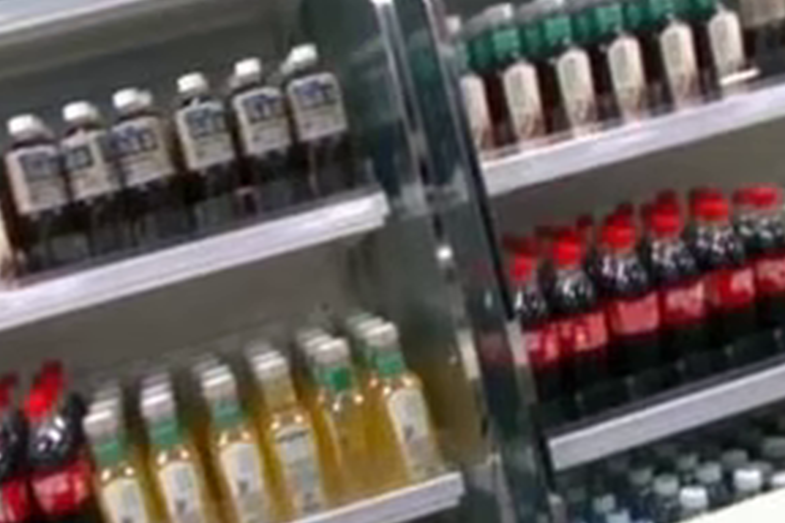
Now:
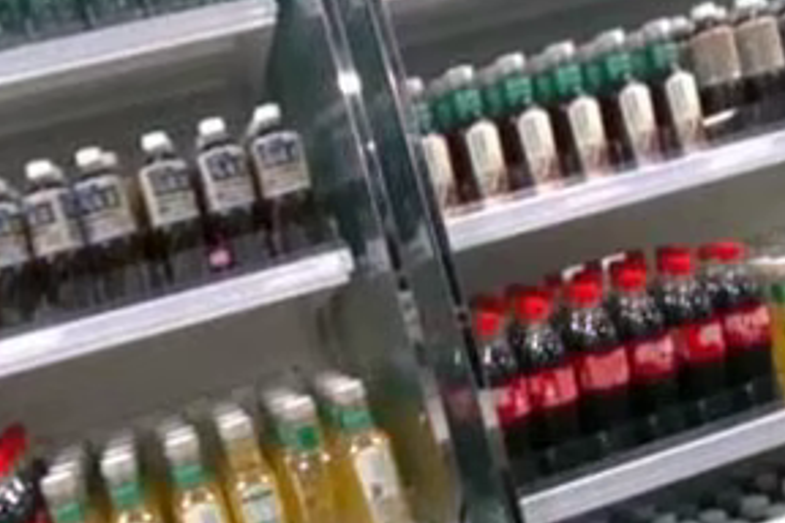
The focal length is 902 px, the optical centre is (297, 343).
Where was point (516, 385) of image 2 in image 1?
[547, 329]
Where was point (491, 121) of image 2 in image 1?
[530, 62]
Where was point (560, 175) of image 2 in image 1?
[597, 118]
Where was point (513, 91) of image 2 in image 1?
[553, 30]
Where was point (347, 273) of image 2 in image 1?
[382, 217]
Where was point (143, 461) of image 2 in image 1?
[180, 400]
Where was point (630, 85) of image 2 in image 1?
[672, 25]
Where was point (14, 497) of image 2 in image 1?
[57, 434]
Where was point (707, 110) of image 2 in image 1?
[750, 51]
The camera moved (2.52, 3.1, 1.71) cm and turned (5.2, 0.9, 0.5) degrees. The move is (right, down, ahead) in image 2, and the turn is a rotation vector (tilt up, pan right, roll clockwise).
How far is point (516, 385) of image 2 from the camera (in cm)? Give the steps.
Same point in image 1: (547, 329)
Lens distortion: small
Corrected for the turn = (547, 329) rotated by (-5.2, -0.9, -0.5) degrees = (533, 409)
Parallax in y = 409 - 385 = 24 px
Pixels from centre = 409 - 343 = 66 px
Depth = (focal length * move down - pixels from centre * move ahead) / parallax = (902 * 3.1 - 66 * 1.71) / 24 = (2796.2 - 112.86) / 24 = 2683.34 / 24 = 111.8 cm
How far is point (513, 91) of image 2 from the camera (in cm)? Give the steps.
Same point in image 1: (553, 30)
Lens distortion: small
Corrected for the turn = (553, 30) rotated by (-5.2, -0.9, -0.5) degrees = (529, 118)
Parallax in y = 118 - 91 = 27 px
Pixels from centre = 118 - 343 = -225 px
Depth = (focal length * move down - pixels from centre * move ahead) / parallax = (902 * 3.1 - (-225) * 1.71) / 27 = (2796.2 - (-384.75)) / 27 = 3180.95 / 27 = 117.8 cm
